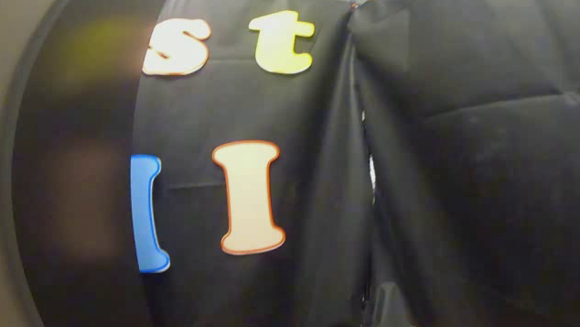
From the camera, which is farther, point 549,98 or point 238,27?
point 238,27

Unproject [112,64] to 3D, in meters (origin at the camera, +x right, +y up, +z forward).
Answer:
(-0.243, 0.162, 0.326)

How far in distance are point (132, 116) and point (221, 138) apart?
29.2cm

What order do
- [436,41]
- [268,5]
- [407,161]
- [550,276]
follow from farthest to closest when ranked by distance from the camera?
[268,5], [407,161], [436,41], [550,276]

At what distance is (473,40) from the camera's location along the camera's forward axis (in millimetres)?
397

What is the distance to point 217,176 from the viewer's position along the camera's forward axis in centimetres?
70.2

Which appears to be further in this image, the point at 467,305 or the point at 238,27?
the point at 238,27

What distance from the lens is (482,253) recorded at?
0.379 metres

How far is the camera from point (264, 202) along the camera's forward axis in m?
0.715

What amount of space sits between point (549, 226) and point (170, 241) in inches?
29.42

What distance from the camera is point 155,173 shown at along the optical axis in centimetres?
62.1

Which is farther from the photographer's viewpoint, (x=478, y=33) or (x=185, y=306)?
(x=185, y=306)

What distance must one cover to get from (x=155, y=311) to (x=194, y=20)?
0.897 meters

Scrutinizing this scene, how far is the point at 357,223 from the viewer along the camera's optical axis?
70.0 cm

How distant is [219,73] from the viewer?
742mm

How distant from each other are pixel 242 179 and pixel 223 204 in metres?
0.082

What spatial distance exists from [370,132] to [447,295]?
46.7 centimetres

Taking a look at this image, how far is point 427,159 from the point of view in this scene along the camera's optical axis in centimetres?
51.9

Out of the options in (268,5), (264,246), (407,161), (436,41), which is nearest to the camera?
(436,41)

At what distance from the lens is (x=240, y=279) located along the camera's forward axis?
2.225 feet

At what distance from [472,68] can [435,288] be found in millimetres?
472

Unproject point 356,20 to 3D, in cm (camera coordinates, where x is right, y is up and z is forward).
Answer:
(18.9, 53.2, 83.3)

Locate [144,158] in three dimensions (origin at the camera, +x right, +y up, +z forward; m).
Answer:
(-0.327, 0.024, 0.605)
